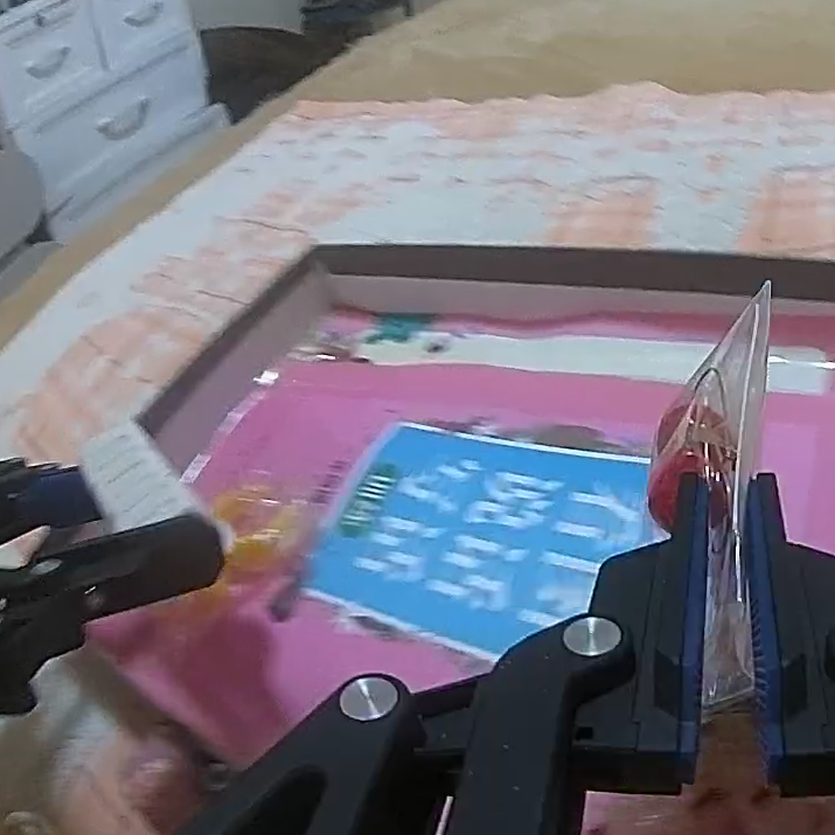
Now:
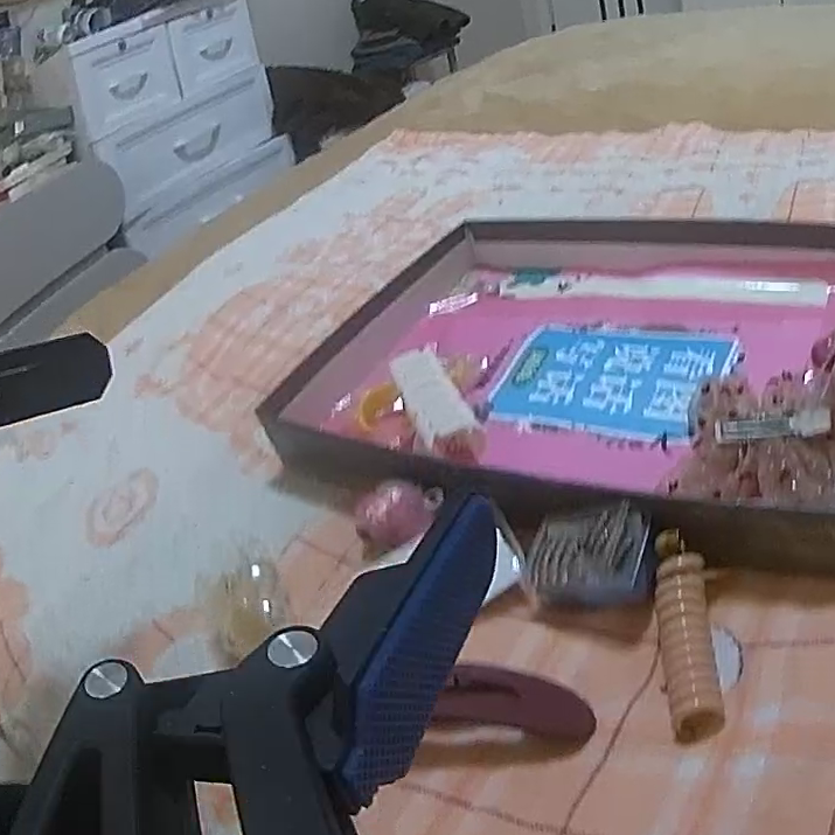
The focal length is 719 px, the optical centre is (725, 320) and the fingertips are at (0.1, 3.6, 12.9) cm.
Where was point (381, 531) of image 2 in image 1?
[156, 811]
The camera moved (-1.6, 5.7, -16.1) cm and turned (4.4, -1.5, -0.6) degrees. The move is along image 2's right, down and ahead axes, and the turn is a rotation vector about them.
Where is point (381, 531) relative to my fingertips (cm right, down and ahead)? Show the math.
Same point in image 1: (156, 811)
Lens distortion: too large to triangulate
Estimated depth ≈ 26.2 cm
Right of the camera ≈ -14.2 cm
Down from the camera ≈ 8.7 cm
From the fingertips = (right, down, depth) - fingertips = (-14.2, 8.7, 26.2) - (0.1, 3.6, 12.9) = (-14.3, 5.1, 13.3) cm
Between the fingers? no
